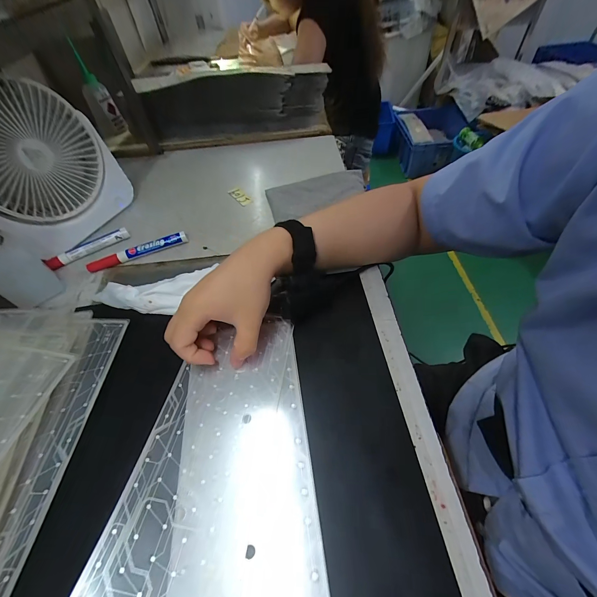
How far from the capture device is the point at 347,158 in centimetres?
112.8

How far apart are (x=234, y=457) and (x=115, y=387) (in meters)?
0.18

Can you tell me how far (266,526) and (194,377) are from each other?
14.7cm

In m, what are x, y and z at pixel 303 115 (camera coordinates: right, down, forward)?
(0.011, -0.426, 0.649)

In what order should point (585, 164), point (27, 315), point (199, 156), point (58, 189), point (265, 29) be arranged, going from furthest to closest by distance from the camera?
1. point (265, 29)
2. point (199, 156)
3. point (58, 189)
4. point (27, 315)
5. point (585, 164)

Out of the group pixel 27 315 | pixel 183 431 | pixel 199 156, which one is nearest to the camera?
pixel 183 431

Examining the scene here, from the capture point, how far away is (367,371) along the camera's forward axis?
0.28 meters

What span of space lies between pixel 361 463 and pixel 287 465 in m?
0.06

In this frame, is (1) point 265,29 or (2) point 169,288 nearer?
(2) point 169,288

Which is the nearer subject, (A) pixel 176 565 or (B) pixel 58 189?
(A) pixel 176 565

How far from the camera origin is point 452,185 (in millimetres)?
296

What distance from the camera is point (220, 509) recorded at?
0.22 m

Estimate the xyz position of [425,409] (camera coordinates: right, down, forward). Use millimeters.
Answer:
(119, 103, 259)

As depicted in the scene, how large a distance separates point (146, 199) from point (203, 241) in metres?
0.18

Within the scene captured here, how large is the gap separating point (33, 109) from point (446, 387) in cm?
75.0

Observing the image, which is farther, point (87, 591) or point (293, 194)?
point (293, 194)

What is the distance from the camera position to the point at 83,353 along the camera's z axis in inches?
11.81

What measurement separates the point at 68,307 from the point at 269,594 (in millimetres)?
386

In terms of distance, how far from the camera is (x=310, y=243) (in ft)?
0.98

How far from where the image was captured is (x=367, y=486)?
231 mm

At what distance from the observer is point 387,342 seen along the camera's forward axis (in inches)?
11.96

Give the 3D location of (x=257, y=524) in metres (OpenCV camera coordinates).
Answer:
(-0.032, 0.174, 0.215)

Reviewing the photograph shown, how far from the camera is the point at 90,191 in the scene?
0.43 metres
